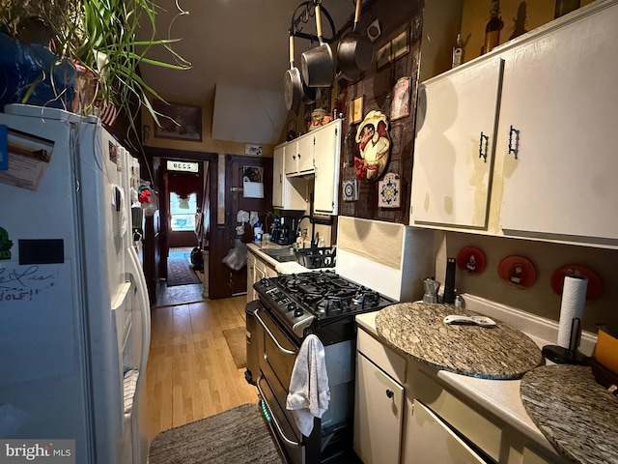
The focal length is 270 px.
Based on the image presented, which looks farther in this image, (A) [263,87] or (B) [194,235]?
(B) [194,235]

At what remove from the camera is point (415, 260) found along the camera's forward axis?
63.1 inches

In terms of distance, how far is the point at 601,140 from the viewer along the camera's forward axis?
0.82m

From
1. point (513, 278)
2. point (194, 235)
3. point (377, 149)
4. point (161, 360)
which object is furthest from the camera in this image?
point (194, 235)

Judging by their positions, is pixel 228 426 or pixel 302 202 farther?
pixel 302 202

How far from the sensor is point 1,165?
0.69 m

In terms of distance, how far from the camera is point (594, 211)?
84cm

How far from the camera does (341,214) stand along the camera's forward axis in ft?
7.06

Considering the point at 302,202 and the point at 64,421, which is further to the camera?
the point at 302,202

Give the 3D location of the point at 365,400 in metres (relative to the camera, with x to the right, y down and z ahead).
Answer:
(0.29, 0.87, 1.40)

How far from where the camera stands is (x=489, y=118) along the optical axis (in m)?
1.12

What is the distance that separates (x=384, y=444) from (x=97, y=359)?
1.25m

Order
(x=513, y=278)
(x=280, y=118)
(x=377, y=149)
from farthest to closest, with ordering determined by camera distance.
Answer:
(x=280, y=118)
(x=377, y=149)
(x=513, y=278)

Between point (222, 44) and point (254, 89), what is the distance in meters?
0.83

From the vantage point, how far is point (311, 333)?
134cm

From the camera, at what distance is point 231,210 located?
160 inches

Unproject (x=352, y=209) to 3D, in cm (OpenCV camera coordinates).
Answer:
(32, -17, 201)

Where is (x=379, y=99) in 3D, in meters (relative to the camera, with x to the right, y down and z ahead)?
(0.45, -0.85, 1.75)

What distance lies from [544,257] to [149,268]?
13.1 feet

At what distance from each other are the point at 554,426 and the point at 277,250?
2.60 metres

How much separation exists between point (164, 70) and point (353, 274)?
10.3ft

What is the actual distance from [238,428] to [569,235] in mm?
2038

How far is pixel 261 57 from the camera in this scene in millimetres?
2832
